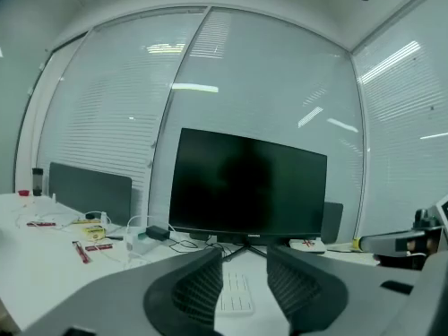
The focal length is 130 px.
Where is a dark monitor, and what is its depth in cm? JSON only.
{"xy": [251, 185], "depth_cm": 47.8}
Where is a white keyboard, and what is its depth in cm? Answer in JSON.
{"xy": [234, 292], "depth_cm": 28.0}
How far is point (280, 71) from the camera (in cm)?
66.6
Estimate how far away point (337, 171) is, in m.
0.722
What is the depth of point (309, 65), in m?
0.700
